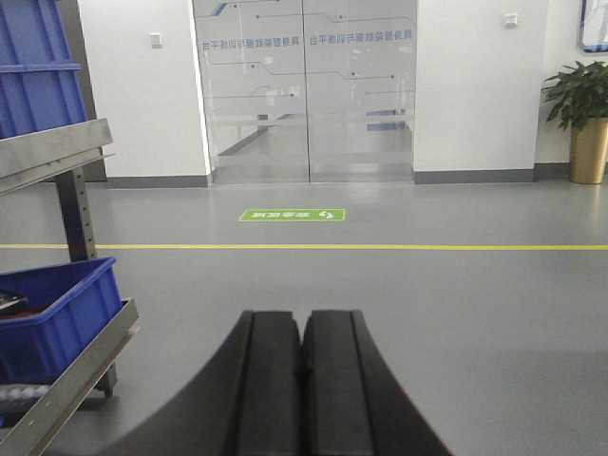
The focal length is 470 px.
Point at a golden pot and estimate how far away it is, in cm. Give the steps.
Pixel: (590, 142)
Edges: (587, 182), (590, 118)
Size in pixels = √((590 − 587)² + (182 − 118)²) = 64 px
Physical size ≈ 49.0 cm
Distance from the camera = focal length × physical size ÷ size in pixels = 470 × 49.0 ÷ 64 = 359.8 cm
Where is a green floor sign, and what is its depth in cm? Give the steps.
Pixel: (252, 214)
Edges: (242, 215), (345, 215)
Size in pixels = 345 − 242 = 103 px
Physical size ≈ 72.6 cm
Distance from the camera = focal length × physical size ÷ size in pixels = 470 × 72.6 ÷ 103 = 331.3 cm
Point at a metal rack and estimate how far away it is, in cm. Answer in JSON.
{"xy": [34, 157], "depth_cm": 99.2}
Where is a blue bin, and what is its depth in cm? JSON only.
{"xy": [41, 344], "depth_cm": 106.1}
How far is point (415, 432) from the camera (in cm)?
7.9
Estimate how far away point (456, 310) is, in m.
1.93
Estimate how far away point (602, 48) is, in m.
3.55
